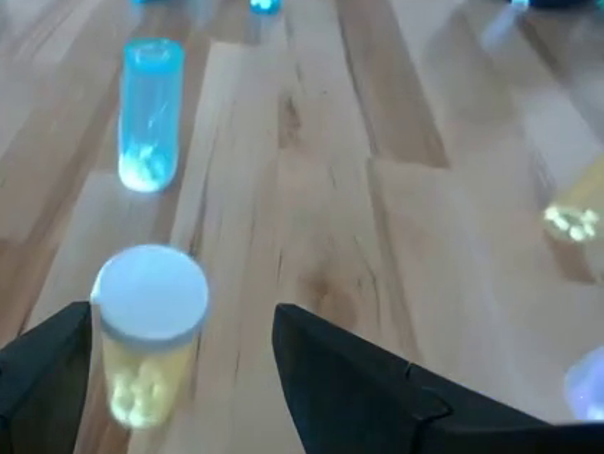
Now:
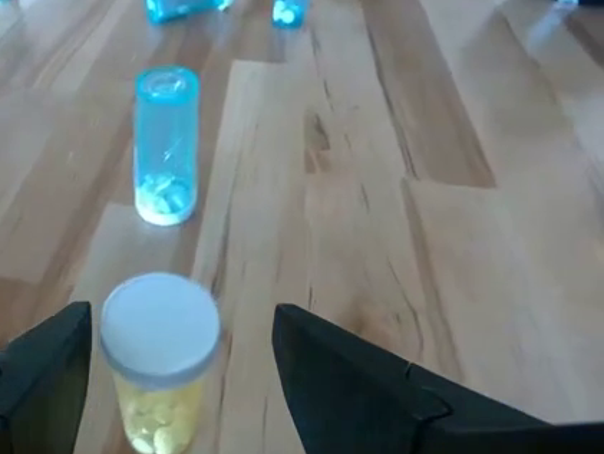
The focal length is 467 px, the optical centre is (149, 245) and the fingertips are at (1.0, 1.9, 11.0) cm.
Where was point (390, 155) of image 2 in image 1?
[357, 137]
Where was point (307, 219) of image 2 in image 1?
[279, 191]
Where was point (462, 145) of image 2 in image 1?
[422, 129]
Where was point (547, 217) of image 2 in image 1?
[493, 196]
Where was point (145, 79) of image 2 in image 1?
[133, 48]
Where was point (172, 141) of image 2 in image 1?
[156, 109]
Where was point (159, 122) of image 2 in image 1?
[145, 90]
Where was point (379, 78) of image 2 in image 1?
[348, 65]
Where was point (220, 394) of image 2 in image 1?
[196, 351]
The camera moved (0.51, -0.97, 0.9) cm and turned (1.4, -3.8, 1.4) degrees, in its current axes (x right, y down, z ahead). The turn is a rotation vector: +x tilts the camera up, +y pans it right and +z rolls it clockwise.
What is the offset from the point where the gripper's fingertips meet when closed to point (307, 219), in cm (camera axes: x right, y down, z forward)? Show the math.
In image 1: (279, 191)
Lens distortion: small
Without the rotation = (279, 191) rotated by (-1.4, 3.8, -1.4) degrees = (311, 198)
Parallax in y = 198 - 219 = -21 px
Pixels from centre = 198 - 245 = -47 px
Depth = (focal length * move down - pixels from centre * move ahead) / parallax = (467 * (-0.97) - (-47) * 0.9) / (-21) = (-452.99 - (-42.3)) / (-21) = -410.69 / (-21) = 19.6 cm
Right of the camera = (x - centre x) * depth / focal length = (307 - 149) * 19.6 / 467 = 6.6 cm
Down from the camera = (y - centre y) * depth / focal length = (219 - 245) * 19.6 / 467 = -1.1 cm
Offset = (right, down, depth) - fingertips = (6.6, -1.1, 19.6) - (1.0, 1.9, 11.0) = (5.6, -3.0, 8.6) cm
If I closed now, would that point be between the fingertips? no
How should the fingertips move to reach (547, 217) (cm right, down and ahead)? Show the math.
In image 1: (493, 196)
Lens distortion: small
Without the rotation = (493, 196) rotated by (-1.4, 3.8, -1.4) degrees = (541, 196)
Parallax in y = 196 - 217 = -21 px
Pixels from centre = 196 - 245 = -49 px
Depth = (focal length * move down - pixels from centre * move ahead) / parallax = (467 * (-0.97) - (-49) * 0.9) / (-21) = (-452.99 - (-44.1)) / (-21) = -408.89 / (-21) = 19.5 cm
Right of the camera ~ 16.9 cm
Down from the camera ~ -1.2 cm
Offset = (right, down, depth) - fingertips = (16.9, -1.2, 19.5) - (1.0, 1.9, 11.0) = (15.9, -3.1, 8.5) cm
If I closed now, would that point be between the fingertips? no
